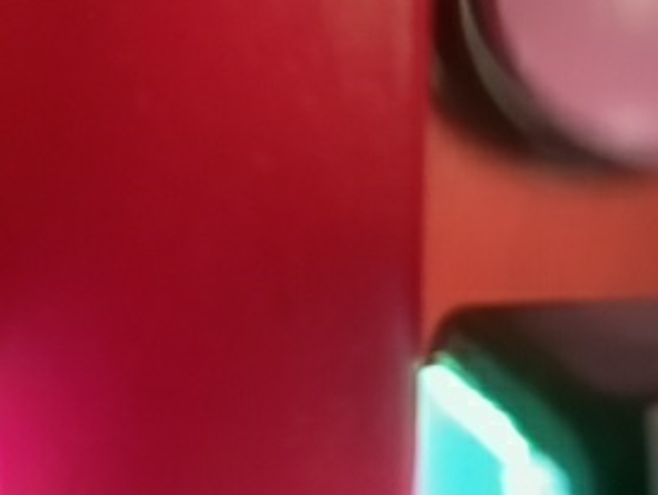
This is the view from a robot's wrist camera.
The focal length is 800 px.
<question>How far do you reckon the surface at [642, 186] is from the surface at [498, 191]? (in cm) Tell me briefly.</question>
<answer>~3.2 centimeters</answer>
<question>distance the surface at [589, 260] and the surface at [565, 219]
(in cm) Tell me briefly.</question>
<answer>Close to 1.1 centimeters.</answer>
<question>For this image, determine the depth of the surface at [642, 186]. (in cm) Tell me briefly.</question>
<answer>The surface at [642, 186] sits about 18.0 centimeters away.</answer>
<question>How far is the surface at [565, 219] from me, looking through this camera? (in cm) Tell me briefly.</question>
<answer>That's 18.0 centimeters.</answer>
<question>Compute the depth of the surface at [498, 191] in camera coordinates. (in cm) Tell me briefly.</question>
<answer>17.5 centimeters from the camera.</answer>
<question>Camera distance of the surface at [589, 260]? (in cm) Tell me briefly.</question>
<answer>I'd estimate 18.4 centimeters.</answer>
